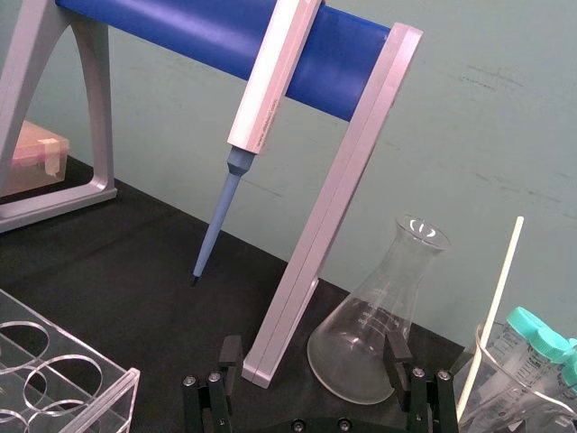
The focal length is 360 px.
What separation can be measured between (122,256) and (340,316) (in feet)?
0.75

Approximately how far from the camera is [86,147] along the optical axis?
855 mm

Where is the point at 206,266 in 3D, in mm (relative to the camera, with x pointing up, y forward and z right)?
(-49, 391, -94)

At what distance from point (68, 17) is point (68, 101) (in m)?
0.64

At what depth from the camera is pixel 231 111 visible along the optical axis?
694 mm

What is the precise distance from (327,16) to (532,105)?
443 millimetres

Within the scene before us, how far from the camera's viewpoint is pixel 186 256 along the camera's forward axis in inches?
15.59

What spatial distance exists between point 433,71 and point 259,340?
1.647 feet

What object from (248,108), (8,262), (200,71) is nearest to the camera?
(248,108)

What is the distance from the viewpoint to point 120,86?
0.76 meters

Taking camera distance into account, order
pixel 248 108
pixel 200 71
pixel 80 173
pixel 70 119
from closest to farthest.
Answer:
pixel 248 108
pixel 80 173
pixel 200 71
pixel 70 119

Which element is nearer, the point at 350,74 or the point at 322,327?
the point at 350,74

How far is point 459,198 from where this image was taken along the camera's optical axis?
60.0 cm

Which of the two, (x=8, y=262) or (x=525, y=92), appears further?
(x=525, y=92)

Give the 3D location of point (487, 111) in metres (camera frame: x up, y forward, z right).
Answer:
(0.173, 0.549, 0.304)

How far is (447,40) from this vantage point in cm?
54.0

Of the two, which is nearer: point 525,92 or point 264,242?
point 525,92

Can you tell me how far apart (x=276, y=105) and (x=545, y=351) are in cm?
24.2

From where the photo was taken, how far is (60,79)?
32.11 inches

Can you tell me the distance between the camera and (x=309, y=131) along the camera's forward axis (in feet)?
2.15

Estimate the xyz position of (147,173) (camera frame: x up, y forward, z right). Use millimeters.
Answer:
(112, 816, -333)

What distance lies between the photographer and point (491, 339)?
0.27m

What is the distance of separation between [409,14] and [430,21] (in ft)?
0.11
